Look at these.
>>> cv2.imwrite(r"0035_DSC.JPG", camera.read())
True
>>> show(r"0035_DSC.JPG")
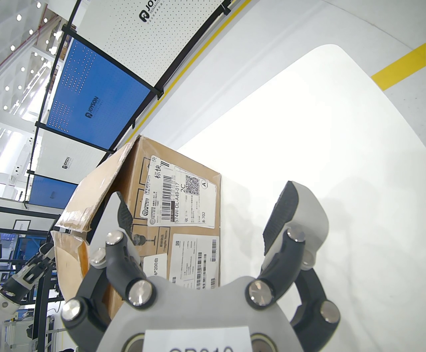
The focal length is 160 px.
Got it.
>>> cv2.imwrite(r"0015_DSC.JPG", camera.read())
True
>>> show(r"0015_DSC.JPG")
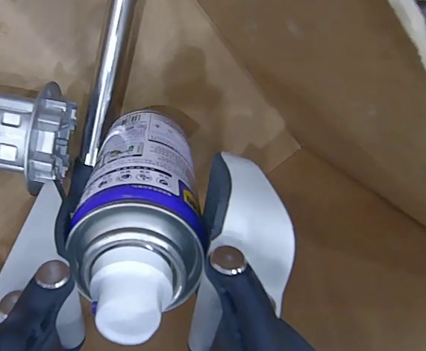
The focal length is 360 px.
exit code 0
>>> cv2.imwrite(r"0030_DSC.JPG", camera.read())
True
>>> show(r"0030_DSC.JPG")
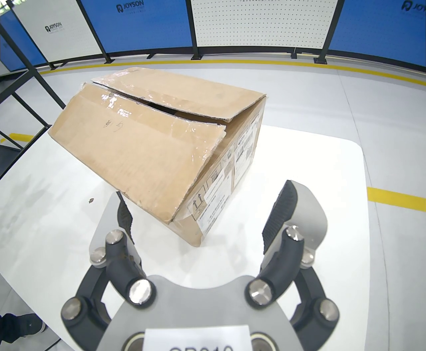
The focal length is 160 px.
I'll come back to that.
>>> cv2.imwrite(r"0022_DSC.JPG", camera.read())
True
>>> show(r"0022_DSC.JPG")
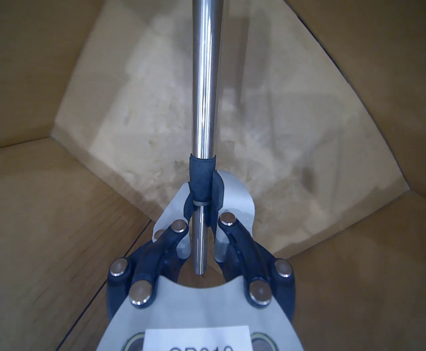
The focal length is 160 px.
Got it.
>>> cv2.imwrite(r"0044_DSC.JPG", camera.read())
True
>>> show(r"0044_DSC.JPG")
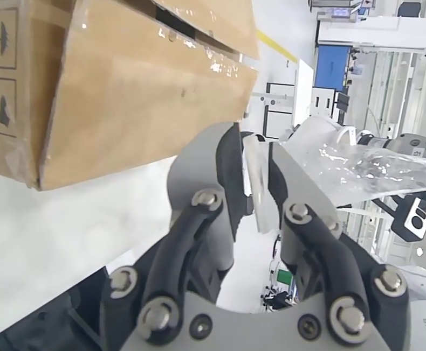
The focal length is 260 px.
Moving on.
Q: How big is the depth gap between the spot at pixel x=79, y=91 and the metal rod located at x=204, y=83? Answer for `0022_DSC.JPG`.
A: 6.0 centimeters.
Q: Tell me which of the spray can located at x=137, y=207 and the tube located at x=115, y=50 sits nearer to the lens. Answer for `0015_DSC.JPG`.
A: The spray can.
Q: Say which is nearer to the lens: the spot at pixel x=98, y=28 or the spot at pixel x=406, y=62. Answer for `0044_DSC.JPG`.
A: Going with the spot at pixel x=98, y=28.
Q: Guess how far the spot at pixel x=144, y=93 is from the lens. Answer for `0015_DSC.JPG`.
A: 20.3 centimeters, roughly.
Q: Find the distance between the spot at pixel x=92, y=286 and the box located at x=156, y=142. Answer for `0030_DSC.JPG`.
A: Roughly 15.7 centimeters in a straight line.
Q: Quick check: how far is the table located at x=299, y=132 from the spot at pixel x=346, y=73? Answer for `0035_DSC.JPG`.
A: 10.9 centimeters
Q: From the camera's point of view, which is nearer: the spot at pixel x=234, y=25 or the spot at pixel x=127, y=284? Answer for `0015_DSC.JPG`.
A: The closer one is the spot at pixel x=127, y=284.
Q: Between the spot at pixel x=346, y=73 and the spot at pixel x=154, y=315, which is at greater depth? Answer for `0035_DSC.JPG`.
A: I think the spot at pixel x=346, y=73.
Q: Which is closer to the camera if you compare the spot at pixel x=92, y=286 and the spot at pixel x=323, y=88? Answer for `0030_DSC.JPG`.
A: That's the spot at pixel x=92, y=286.
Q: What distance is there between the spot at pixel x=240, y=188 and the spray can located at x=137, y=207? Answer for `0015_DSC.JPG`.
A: Estimated: 3.0 centimeters.
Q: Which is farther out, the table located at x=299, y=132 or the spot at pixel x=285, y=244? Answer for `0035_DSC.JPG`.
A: That's the table located at x=299, y=132.
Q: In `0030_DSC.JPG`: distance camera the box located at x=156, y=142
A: Approximately 19.8 centimeters.
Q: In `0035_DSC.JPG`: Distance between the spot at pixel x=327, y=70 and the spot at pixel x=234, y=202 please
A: Estimated: 25.7 centimeters.
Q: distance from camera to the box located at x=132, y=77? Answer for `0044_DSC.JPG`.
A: Around 18.5 centimeters.
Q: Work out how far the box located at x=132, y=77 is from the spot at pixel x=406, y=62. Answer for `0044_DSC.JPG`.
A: approx 793.8 centimeters
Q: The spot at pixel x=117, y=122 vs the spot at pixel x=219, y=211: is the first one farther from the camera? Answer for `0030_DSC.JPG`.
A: no
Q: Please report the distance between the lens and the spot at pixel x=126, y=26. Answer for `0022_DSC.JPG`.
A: Looks like 11.6 centimeters.
